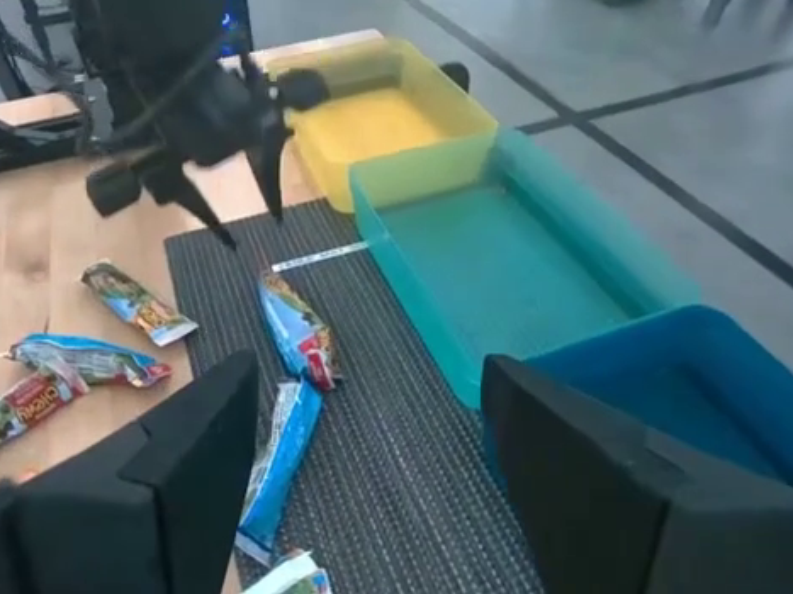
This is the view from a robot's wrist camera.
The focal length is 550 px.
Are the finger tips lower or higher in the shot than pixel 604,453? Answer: Higher.
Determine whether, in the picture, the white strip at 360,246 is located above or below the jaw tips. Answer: Above.
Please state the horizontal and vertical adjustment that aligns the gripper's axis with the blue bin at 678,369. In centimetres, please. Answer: Right by 26.2 centimetres, then down by 14.4 centimetres.
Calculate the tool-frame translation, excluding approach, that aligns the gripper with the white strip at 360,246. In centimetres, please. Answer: Right by 3.1 centimetres, then down by 9.4 centimetres.
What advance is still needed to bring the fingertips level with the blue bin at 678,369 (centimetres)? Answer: Roughly 26.8 centimetres.
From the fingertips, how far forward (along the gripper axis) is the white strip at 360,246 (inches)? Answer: Roughly 16.8 inches.
